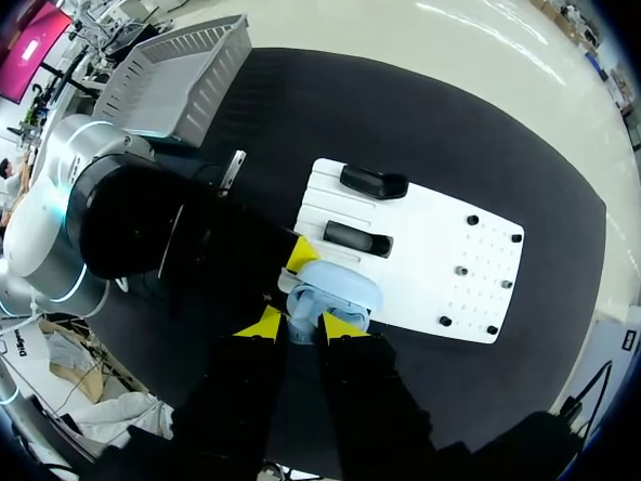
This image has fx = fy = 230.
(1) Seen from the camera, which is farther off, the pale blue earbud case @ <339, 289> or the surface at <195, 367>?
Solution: surface at <195, 367>
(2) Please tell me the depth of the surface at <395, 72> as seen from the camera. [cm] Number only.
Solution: 25.5
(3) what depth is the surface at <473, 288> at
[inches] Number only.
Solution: 8.9
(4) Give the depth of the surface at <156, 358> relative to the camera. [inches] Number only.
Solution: 10.8
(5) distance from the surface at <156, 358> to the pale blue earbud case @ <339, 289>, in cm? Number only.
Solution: 37.4
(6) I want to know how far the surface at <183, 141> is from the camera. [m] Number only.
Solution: 0.246
